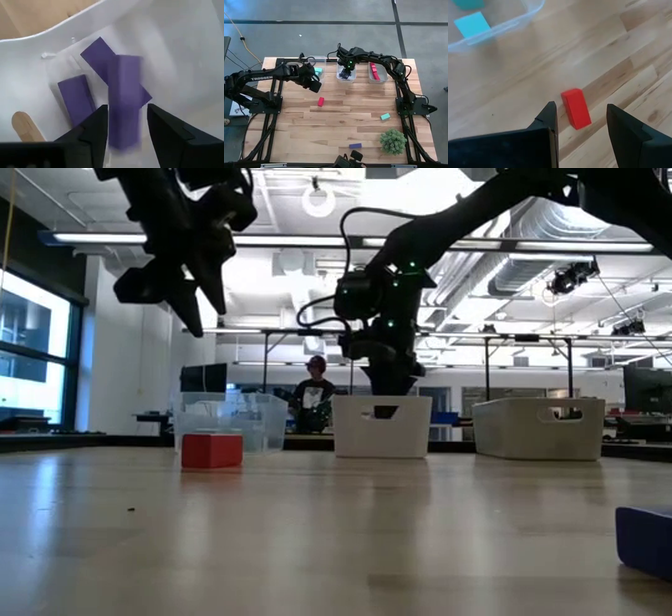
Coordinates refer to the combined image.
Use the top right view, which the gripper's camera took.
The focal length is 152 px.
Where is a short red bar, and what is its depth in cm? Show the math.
Pixel: (575, 108)
Edges: (570, 89), (582, 128)
Span in pixels = sqrt((582 - 570)**2 + (128 - 89)**2) = 41 px
True span ~ 6.6 cm
Distance = focal length * true span / span in pixels = 152 * 6.6 / 41 = 24.5 cm
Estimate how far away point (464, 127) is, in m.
0.209
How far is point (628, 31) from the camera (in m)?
0.307
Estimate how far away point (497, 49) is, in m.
0.219
